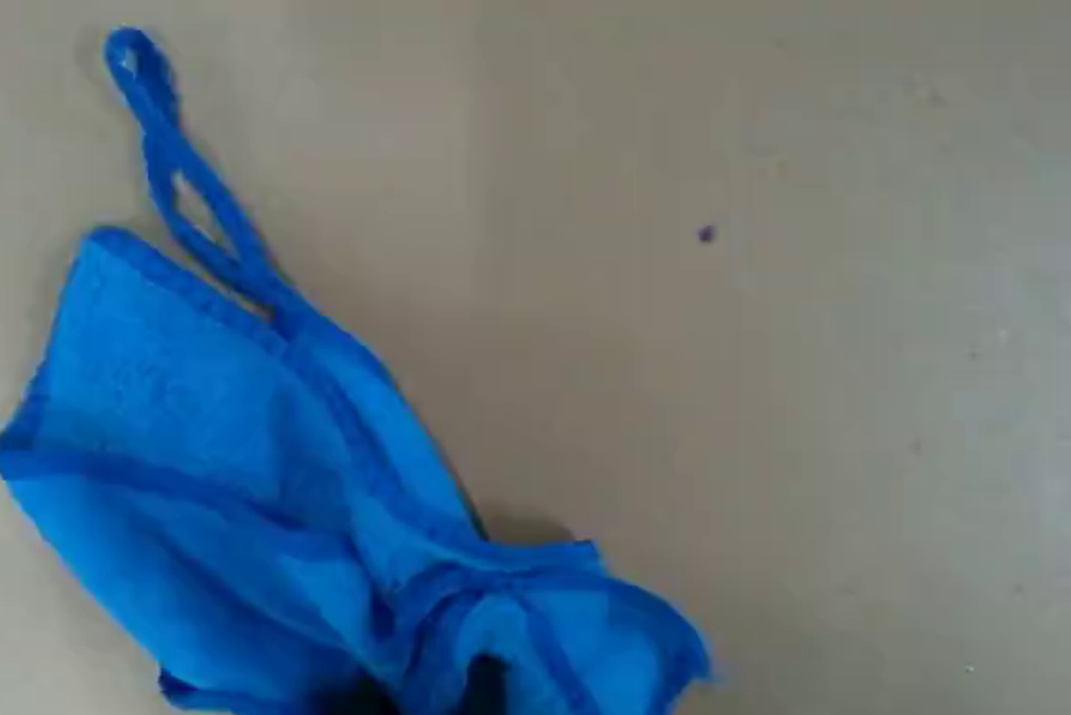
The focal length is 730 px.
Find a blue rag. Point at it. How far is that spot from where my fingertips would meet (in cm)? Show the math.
Where the fingertips would meet: pixel (435, 697), depth ≈ 15.6 cm
Blue rag: pixel (218, 458), depth ≈ 13.4 cm
Forward = object depth − fingertip depth = 13.4 − 15.6 = -2.2 cm
Right of the fingertips ≈ -3.9 cm
Down from the fingertips ≈ -5.1 cm
Total distance = √(forward² + right² + down²) = √((-2.2)² + (-3.9)² + (-5.1)²) = 6.8 cm
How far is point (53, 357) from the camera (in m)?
0.13
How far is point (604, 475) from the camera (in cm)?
15.1
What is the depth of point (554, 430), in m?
0.15
